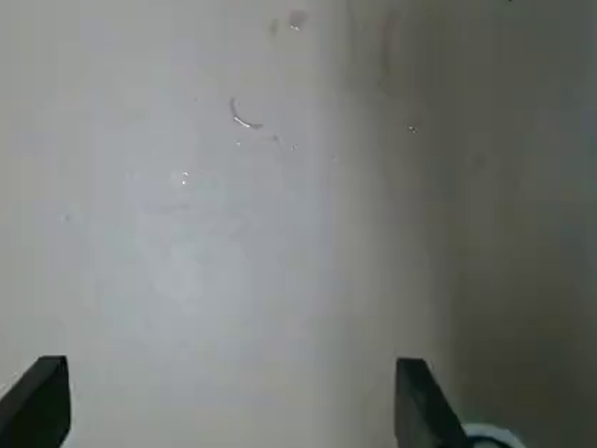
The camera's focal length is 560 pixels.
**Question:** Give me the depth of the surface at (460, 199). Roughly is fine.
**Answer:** 21 inches

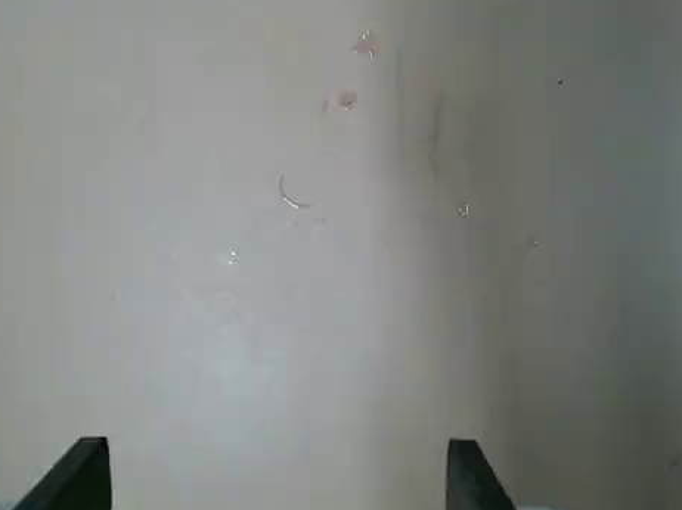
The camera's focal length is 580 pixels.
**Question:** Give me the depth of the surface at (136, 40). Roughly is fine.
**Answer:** 21 inches

